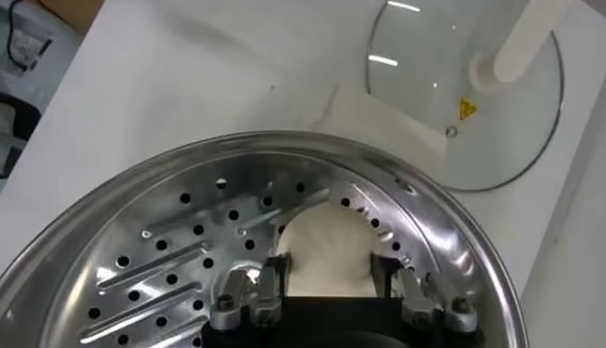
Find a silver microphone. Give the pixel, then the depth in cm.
I can't tell, because I don't see any silver microphone.

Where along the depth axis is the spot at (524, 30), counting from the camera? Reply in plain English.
Approximately 39.5 cm.

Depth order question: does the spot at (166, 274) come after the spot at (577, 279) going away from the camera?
No

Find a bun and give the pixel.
(329, 253)

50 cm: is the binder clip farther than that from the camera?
I can't tell, because I don't see any binder clip.

